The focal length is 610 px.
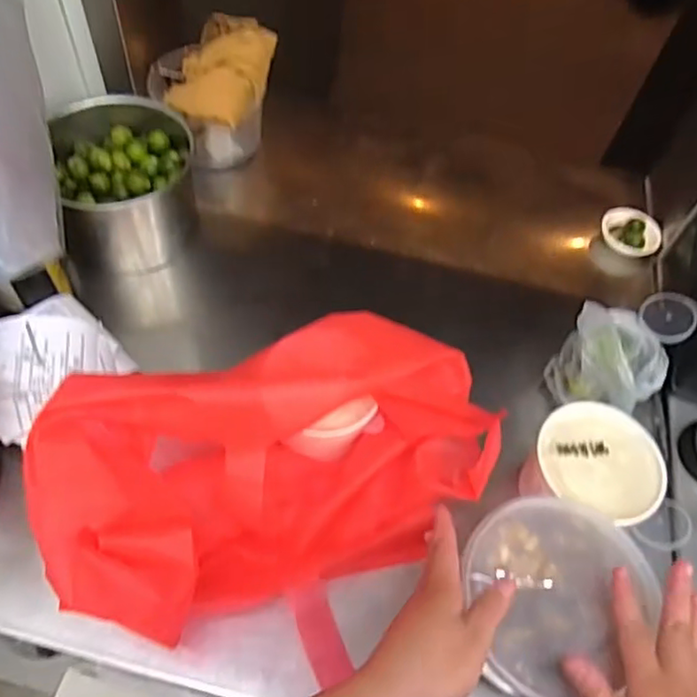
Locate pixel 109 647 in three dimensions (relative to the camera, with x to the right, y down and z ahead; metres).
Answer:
(-0.192, 0.240, 0.484)

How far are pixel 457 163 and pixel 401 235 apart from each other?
15.8 centimetres

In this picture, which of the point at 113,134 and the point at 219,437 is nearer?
the point at 219,437

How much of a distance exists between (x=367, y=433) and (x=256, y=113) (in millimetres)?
457

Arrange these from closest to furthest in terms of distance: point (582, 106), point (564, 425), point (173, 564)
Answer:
point (173, 564) < point (564, 425) < point (582, 106)

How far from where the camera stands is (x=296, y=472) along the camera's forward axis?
559 millimetres

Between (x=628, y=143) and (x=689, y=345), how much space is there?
91.1cm

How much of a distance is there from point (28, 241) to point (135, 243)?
181mm

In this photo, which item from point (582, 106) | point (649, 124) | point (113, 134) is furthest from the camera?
point (582, 106)

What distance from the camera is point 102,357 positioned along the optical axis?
581mm

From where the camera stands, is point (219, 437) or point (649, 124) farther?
point (649, 124)

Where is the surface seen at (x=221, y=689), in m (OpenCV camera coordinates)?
(-0.101, 0.271, 0.481)

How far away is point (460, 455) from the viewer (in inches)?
20.07

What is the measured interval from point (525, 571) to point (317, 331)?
266 millimetres

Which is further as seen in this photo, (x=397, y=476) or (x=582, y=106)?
(x=582, y=106)

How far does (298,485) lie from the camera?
0.555m

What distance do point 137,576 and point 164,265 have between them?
1.401 ft

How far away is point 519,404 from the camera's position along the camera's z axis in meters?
0.692

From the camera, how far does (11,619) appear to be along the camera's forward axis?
491 millimetres

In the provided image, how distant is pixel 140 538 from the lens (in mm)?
376

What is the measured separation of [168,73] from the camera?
2.466 feet

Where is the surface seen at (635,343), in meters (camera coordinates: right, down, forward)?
(0.289, -0.005, 0.613)

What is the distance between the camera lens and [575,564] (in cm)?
47.8
